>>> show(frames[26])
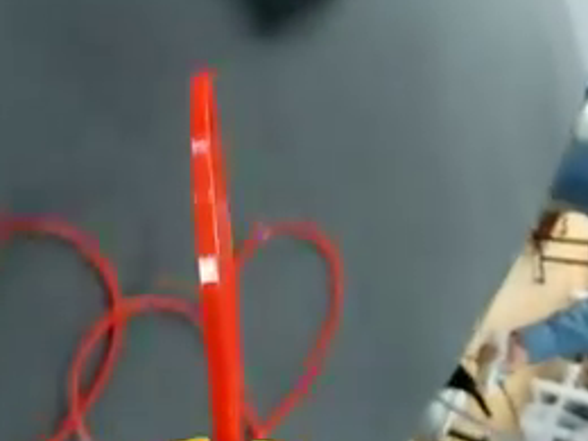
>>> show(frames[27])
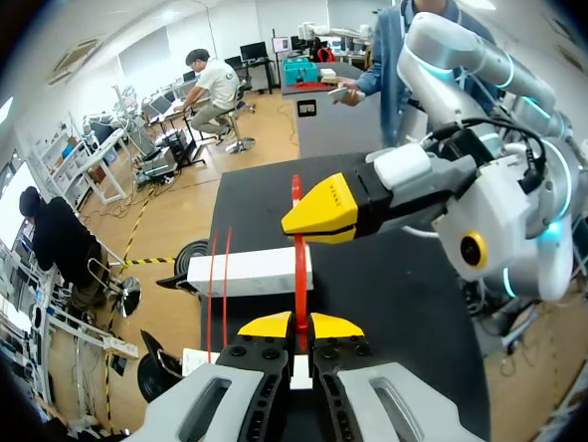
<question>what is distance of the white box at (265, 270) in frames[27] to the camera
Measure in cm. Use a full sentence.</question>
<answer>The photo places the white box at (265, 270) in frames[27] at a depth of 41.4 centimeters.</answer>
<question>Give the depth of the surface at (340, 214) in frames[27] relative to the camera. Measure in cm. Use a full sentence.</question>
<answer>Relative to the camera, the surface at (340, 214) in frames[27] sits at a depth of 11.4 centimeters.</answer>
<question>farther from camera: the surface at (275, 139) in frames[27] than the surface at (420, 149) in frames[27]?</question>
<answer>Yes.</answer>
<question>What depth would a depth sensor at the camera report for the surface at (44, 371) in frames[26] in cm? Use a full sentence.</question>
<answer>The surface at (44, 371) in frames[26] sits 19.5 centimeters from the camera.</answer>
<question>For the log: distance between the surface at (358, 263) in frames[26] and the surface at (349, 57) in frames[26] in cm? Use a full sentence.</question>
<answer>The surface at (349, 57) in frames[26] lies at a distance from the surface at (358, 263) in frames[26] of about 14.8 centimeters.</answer>
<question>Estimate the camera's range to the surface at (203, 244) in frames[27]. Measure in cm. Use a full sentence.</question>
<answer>In camera coordinates, the surface at (203, 244) in frames[27] has a depth of 110.7 centimeters.</answer>
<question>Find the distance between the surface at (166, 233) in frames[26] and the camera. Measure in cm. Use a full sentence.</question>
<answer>The camera sees the surface at (166, 233) in frames[26] at a depth of 23.8 centimeters.</answer>
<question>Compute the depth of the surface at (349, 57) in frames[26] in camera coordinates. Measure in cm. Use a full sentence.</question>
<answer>The surface at (349, 57) in frames[26] lies at roughly 32.9 centimeters from the camera.</answer>
